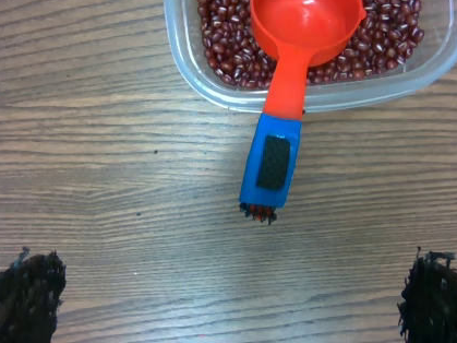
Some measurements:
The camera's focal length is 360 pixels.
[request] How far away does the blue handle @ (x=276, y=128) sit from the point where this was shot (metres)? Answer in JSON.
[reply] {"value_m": 0.177}
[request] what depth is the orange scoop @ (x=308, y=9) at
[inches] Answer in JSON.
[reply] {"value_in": 8.9}
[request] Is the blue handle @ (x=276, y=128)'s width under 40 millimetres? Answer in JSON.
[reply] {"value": true}
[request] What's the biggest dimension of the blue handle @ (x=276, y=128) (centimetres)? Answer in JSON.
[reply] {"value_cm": 4.3}
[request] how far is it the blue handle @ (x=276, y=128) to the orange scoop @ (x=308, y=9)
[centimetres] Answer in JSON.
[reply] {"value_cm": 9.6}
